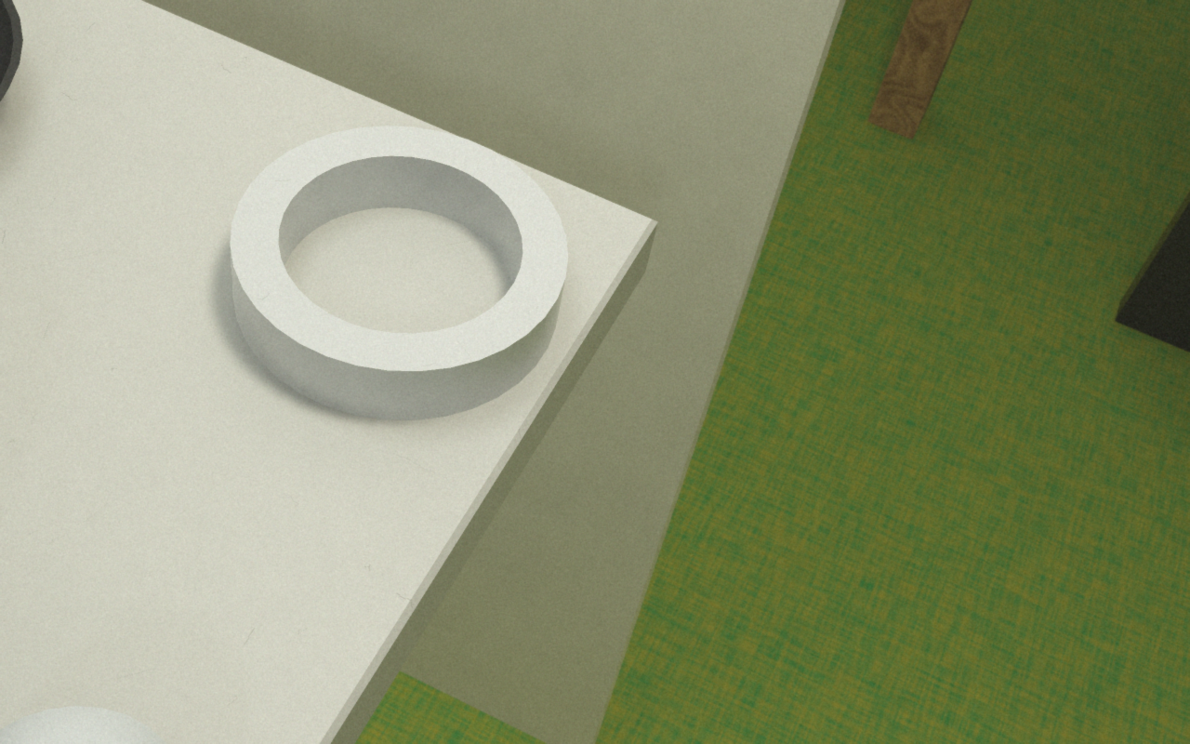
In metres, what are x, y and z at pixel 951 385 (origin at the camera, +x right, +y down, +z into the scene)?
(0.384, 0.015, 1.633)

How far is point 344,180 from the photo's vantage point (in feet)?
1.63

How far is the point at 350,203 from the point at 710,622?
960mm

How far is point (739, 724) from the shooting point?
4.404 ft

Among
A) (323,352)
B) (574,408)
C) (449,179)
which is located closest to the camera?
(323,352)

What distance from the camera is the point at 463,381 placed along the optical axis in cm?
45.3

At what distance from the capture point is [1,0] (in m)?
0.51

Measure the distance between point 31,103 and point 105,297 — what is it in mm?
94

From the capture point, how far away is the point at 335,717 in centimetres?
39.7

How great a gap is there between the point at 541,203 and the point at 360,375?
9.1 cm

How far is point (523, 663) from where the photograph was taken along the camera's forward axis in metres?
1.22

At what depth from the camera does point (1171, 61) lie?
6.769 ft

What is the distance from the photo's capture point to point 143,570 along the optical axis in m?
0.42

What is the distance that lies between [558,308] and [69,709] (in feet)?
0.66

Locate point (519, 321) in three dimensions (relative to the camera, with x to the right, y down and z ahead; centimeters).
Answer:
(-2.3, -1.5, 46.0)

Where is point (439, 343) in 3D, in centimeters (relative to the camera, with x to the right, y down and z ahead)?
(-4.6, -0.8, 45.0)

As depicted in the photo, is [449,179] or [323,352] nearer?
[323,352]

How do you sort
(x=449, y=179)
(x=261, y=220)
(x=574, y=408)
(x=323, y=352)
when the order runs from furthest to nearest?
(x=574, y=408), (x=449, y=179), (x=261, y=220), (x=323, y=352)

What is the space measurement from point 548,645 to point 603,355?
0.35 metres

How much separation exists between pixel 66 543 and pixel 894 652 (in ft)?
3.62

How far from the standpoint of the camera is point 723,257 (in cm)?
81.9

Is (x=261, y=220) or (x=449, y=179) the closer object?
(x=261, y=220)
